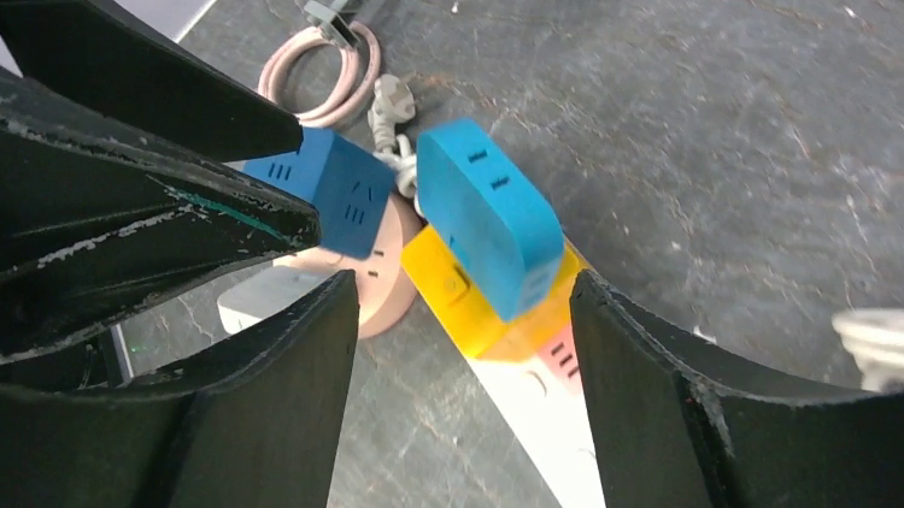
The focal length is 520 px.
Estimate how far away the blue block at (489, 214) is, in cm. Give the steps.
True span ≈ 6.7 cm
Endpoints: (428, 131), (548, 293)
Span in pixels = √((548 - 428)² + (293 - 131)²) = 202 px
Depth = focal length × true span / span in pixels = 520 × 6.7 / 202 = 17.2 cm
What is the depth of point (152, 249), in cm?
13.4
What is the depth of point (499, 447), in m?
0.279
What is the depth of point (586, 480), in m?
0.229
